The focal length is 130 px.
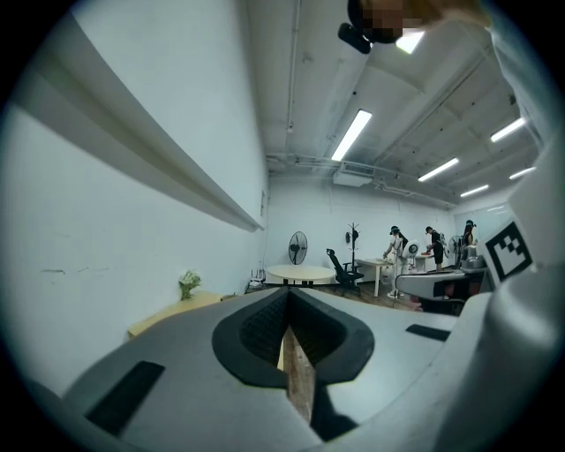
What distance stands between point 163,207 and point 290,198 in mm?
3239

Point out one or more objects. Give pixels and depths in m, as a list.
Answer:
- fan (299,246): 3.120 m

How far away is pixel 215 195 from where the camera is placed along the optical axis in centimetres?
101.5

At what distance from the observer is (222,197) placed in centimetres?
105.1

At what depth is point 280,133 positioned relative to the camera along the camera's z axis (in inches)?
86.98

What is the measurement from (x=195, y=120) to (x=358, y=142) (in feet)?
10.396

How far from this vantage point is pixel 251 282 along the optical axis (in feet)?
7.991

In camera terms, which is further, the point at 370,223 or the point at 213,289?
the point at 370,223

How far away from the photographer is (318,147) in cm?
264.3

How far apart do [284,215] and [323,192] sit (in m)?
1.305

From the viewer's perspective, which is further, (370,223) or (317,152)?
(370,223)

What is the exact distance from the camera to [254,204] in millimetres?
2023

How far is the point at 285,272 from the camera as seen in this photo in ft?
5.675

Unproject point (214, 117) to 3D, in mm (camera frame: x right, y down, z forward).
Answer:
(-410, -643, 626)

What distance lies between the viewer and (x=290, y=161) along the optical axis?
9.876 feet

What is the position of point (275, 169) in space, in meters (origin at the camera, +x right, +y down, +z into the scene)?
(-0.194, -1.476, 3.466)

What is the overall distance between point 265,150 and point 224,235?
7.197ft
